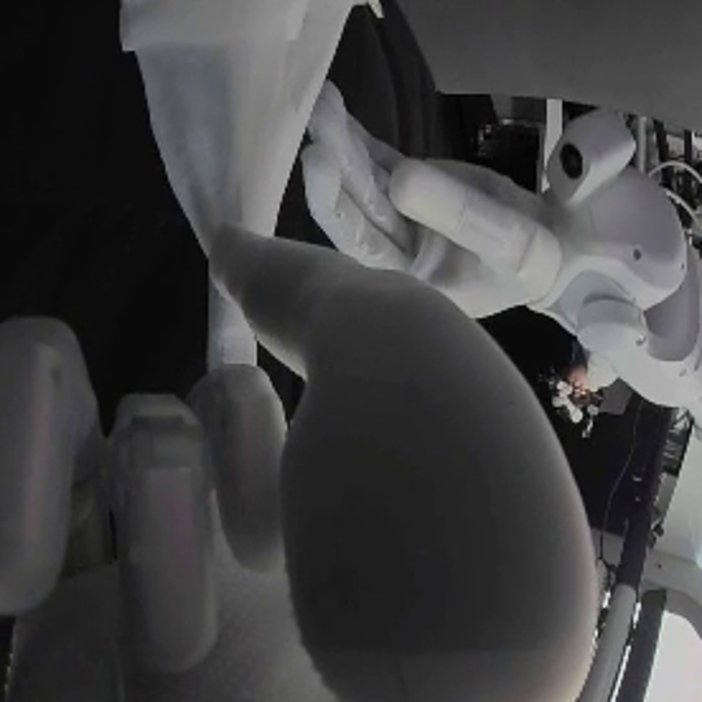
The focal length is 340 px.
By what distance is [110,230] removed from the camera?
0.399 m

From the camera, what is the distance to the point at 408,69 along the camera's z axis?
1.253m

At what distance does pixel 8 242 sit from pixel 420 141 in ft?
5.087

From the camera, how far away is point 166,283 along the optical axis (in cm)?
50.4

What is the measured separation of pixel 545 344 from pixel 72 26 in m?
2.848

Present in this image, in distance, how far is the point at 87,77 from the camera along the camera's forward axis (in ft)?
1.029

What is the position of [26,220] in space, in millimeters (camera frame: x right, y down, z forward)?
(-396, -138, 290)

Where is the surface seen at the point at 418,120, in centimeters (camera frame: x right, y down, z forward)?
(32.4, -82.1, 141.6)

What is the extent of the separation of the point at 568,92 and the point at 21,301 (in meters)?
0.919

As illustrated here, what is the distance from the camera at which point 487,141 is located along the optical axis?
225.7cm

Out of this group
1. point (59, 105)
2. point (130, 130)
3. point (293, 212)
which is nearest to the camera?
point (59, 105)

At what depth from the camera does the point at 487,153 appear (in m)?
2.310

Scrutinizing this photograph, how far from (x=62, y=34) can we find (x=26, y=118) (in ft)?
0.343

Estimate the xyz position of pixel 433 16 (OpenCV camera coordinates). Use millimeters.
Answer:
(145, -414, 441)

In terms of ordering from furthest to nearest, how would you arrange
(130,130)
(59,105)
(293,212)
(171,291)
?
(293,212) > (171,291) > (130,130) > (59,105)

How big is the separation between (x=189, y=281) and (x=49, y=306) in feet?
0.800

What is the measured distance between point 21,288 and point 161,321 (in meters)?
0.233

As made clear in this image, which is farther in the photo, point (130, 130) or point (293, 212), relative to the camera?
point (293, 212)

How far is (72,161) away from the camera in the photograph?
0.328 m

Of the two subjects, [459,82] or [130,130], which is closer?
[130,130]

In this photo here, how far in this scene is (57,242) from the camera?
1.090 ft

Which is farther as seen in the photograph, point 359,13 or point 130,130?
point 359,13

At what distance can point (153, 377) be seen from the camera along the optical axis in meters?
0.507
